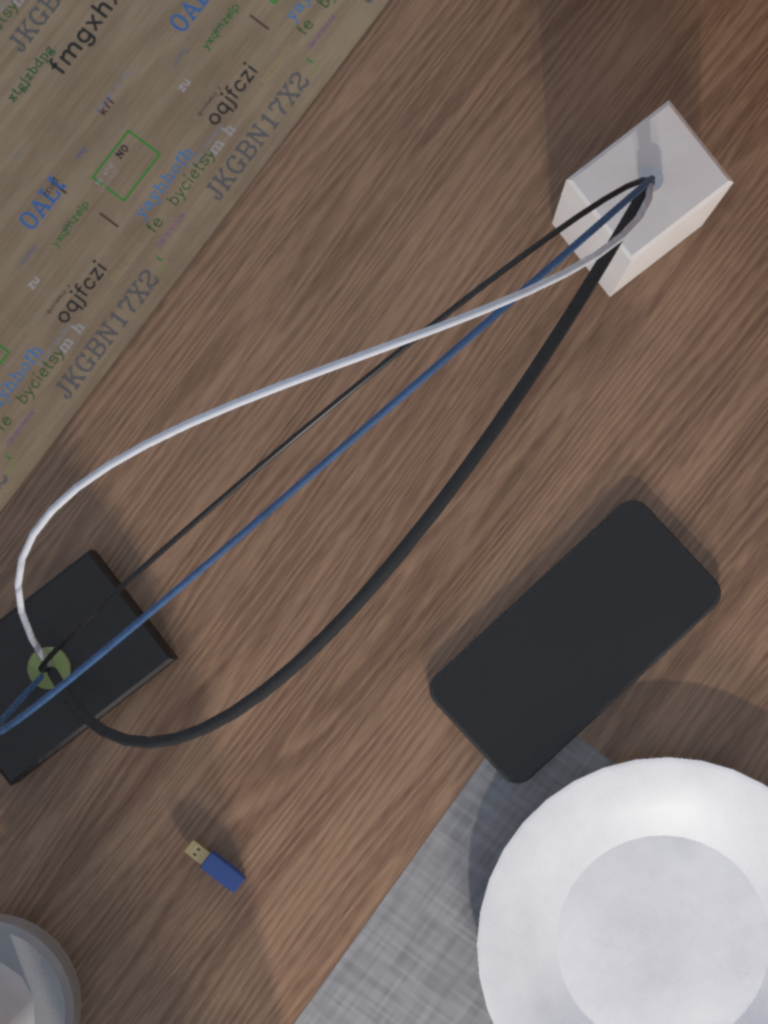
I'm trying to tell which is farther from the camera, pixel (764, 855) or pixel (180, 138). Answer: Pixel (180, 138)
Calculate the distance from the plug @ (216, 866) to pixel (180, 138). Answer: 88cm
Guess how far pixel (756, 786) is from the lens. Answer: 129cm
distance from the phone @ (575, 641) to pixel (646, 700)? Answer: 5cm
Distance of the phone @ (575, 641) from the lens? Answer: 131cm
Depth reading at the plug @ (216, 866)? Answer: 130cm
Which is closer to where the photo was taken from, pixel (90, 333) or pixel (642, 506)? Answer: Pixel (642, 506)
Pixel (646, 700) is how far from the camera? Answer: 131cm
